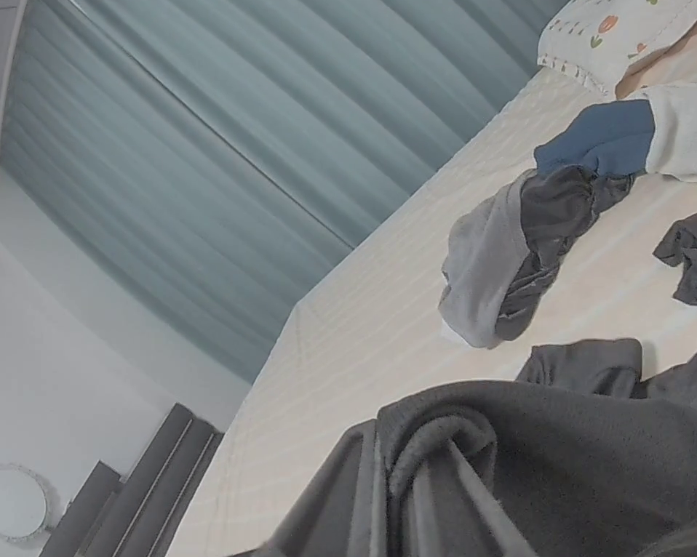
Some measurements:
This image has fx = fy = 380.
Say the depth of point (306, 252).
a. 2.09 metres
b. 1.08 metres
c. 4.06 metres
a. 2.09 metres
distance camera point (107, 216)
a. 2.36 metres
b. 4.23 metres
a. 2.36 metres
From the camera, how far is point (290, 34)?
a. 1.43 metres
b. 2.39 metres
a. 1.43 metres
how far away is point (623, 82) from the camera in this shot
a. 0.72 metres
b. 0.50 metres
b. 0.50 metres
